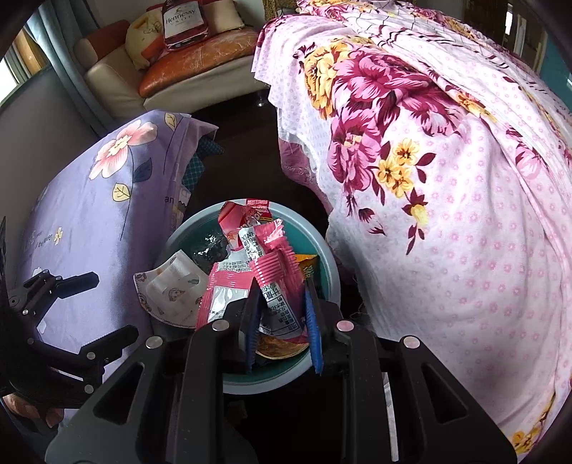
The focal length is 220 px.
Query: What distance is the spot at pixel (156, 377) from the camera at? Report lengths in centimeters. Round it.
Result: 5
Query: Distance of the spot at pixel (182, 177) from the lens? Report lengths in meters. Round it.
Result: 0.38
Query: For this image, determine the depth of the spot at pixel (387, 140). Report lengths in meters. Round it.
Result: 0.17
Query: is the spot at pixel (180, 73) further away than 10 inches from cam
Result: Yes.
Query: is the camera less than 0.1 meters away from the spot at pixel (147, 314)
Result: No.
